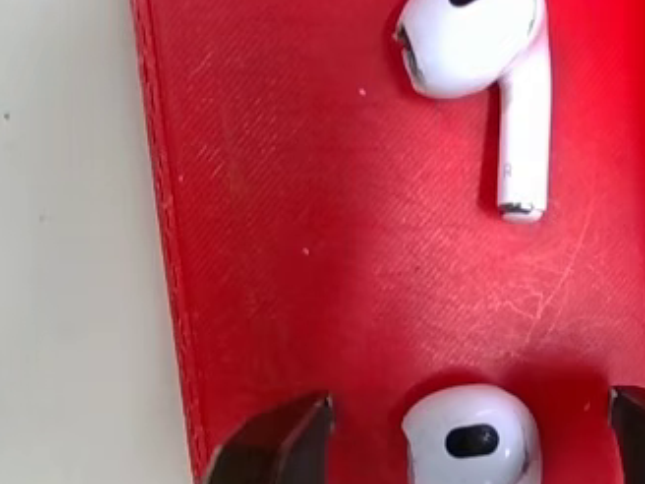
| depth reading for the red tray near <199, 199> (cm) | 11.3 |
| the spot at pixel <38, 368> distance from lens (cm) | 12.4 |
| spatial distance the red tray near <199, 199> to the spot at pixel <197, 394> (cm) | 2.8 |
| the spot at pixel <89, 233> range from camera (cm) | 12.2 |
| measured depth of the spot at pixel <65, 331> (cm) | 12.3 |
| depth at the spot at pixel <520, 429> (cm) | 10.3 |
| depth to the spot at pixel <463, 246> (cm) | 10.9 |
